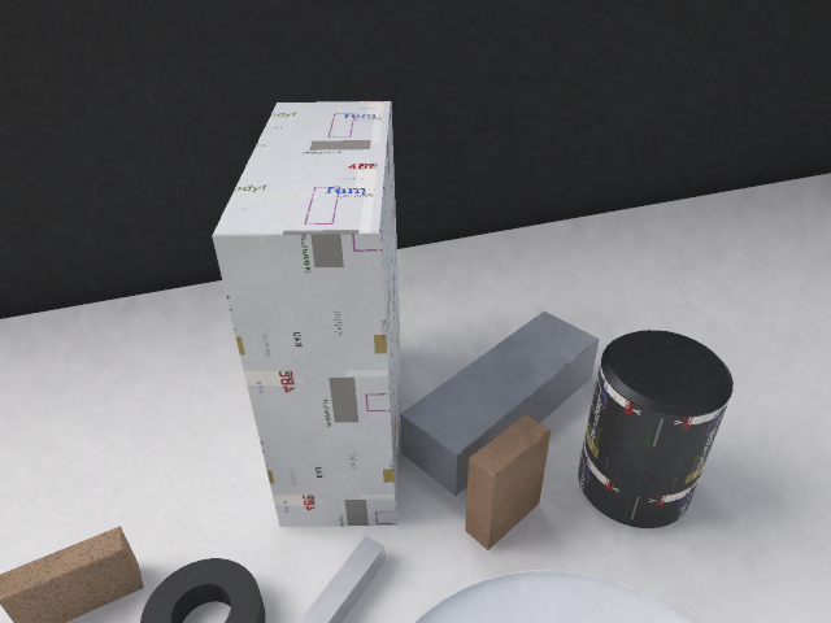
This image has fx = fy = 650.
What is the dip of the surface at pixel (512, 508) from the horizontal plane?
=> approximately 90°
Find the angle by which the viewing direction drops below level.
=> approximately 37°
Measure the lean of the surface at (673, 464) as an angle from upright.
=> approximately 0°
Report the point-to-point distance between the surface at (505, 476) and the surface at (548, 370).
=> approximately 12 cm
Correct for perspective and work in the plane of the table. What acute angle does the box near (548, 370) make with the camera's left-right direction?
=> approximately 45°
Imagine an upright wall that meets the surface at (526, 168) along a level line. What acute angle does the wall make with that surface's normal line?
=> approximately 90°
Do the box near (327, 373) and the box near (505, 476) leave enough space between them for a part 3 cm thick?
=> yes
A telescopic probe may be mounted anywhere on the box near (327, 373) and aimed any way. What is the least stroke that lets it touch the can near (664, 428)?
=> approximately 12 cm
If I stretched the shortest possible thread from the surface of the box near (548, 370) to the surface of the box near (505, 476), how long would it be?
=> approximately 2 cm
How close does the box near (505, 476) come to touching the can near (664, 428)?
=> approximately 3 cm
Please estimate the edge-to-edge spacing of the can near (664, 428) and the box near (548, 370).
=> approximately 4 cm
